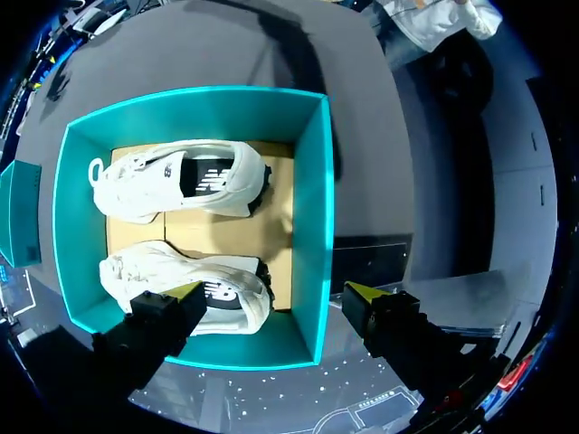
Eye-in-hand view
Compare the depth of point [357, 203] and point [242, 267]; which is closer to the camera? Use a full sentence. Answer: Depth-wise, of point [357, 203] and point [242, 267], the nearer is point [242, 267].
Judge whether point [365, 264] lies more than 70 cm away from the camera. (yes/no) Answer: No
Between point [192, 262] and point [387, 157], what's closest to the camera? Use a full sentence. Answer: Of point [192, 262] and point [387, 157], the lower depth value goes to point [192, 262].
Please report the distance between the lens and point [414, 281]. Round it. Use a full sentence. Answer: Point [414, 281] lies at roughly 36 cm from the camera.
How far is point [146, 103] from me, looking through this camera? Round it. Use a full sentence. Answer: Point [146, 103] has a depth from the camera of 14 cm.
Kindly provide the distance between point [414, 281] and point [146, 103]. Round it. Use a full sentence. Answer: A straight line from point [414, 281] to point [146, 103] would be 59 cm long.
